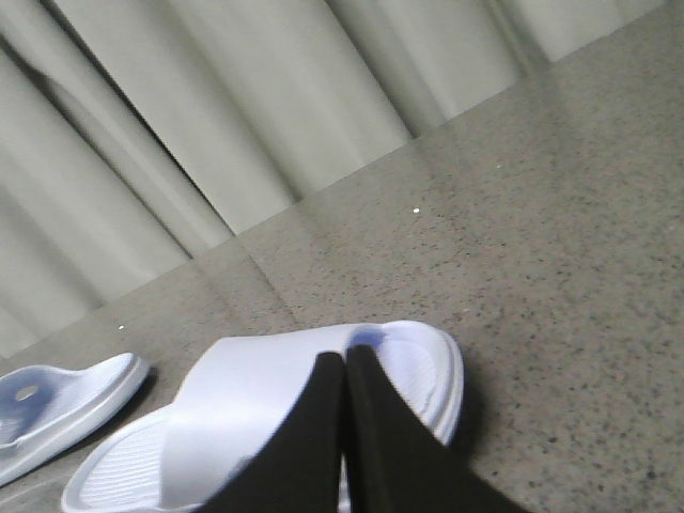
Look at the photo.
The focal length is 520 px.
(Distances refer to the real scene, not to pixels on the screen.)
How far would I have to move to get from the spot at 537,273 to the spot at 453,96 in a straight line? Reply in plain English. Roughly 36.2 cm.
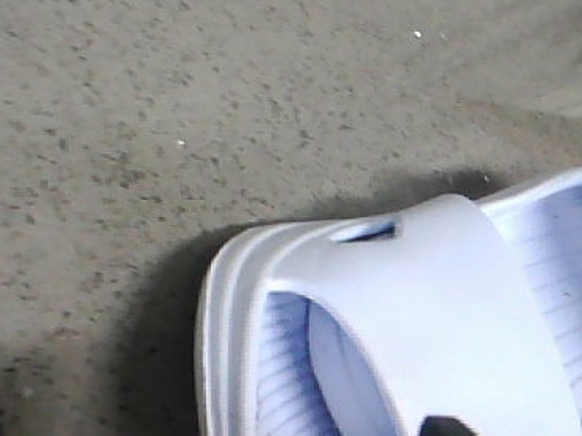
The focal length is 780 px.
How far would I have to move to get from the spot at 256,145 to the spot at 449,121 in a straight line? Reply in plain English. Roughly 15.6 cm.
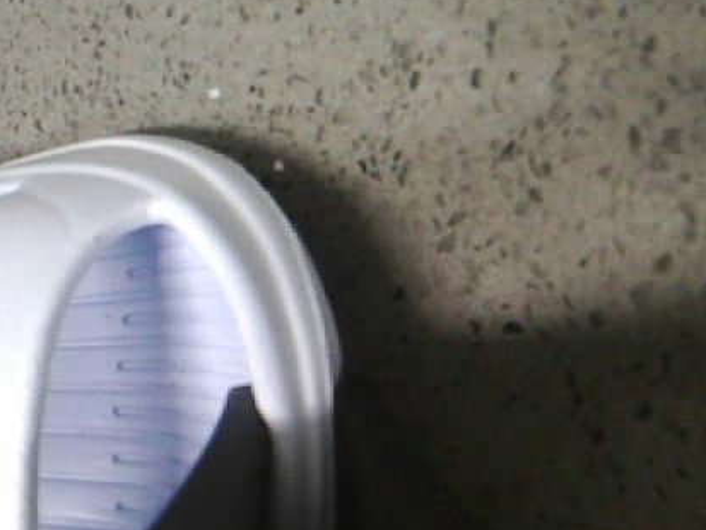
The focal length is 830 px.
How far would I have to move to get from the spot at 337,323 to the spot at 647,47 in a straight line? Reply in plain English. Roughly 6.3 cm.
